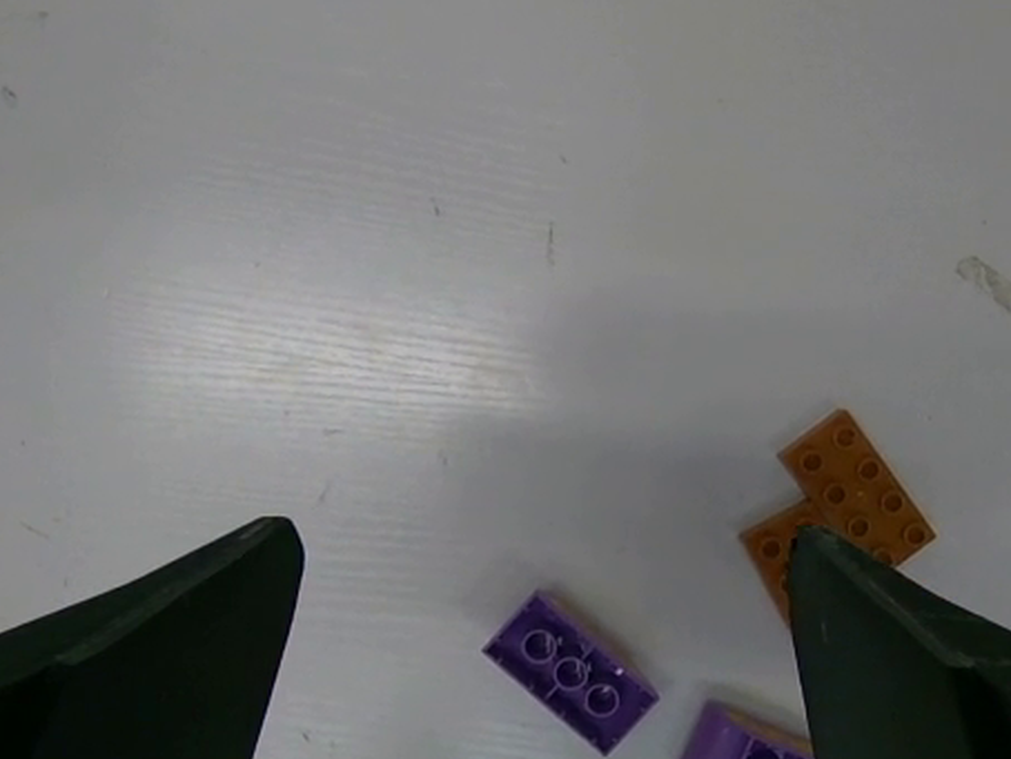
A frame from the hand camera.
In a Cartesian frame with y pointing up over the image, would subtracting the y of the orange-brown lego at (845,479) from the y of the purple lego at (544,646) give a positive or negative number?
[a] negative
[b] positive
[a] negative
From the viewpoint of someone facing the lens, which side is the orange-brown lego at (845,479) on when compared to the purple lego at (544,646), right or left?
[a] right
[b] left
[b] left
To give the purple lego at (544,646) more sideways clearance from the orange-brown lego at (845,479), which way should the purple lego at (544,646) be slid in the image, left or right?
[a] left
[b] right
[a] left
